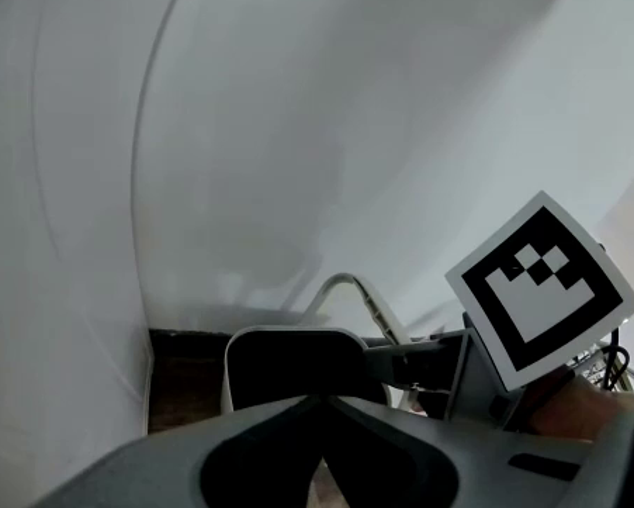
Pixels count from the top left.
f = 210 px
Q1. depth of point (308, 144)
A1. Somewhere near 18.8cm.

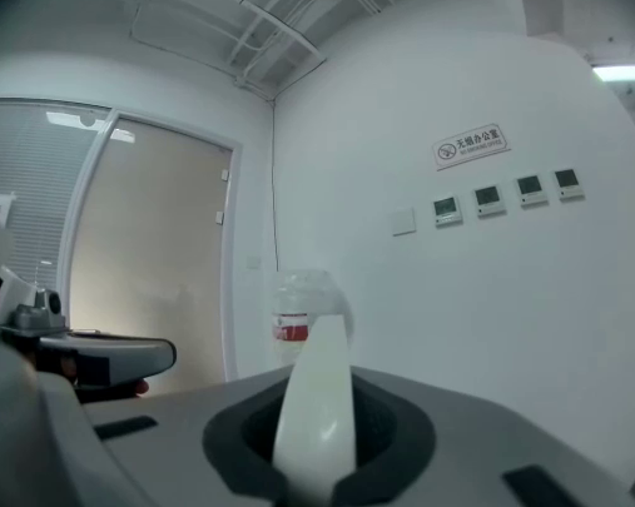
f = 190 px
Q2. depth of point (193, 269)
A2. Somewhere near 103.2cm.

